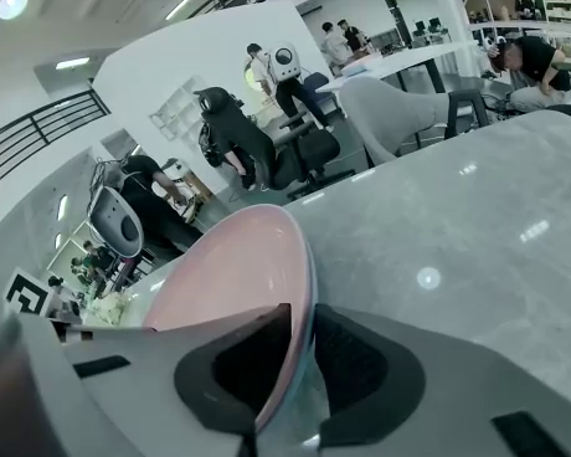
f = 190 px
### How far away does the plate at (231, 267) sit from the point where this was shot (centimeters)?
19.5 cm.

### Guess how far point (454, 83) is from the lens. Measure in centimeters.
150.4 cm.

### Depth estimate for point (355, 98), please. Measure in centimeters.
40.0 cm.

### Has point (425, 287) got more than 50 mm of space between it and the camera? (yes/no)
Yes.

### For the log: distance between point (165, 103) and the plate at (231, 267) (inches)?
155.5 in.

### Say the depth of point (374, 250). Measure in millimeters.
152 mm.

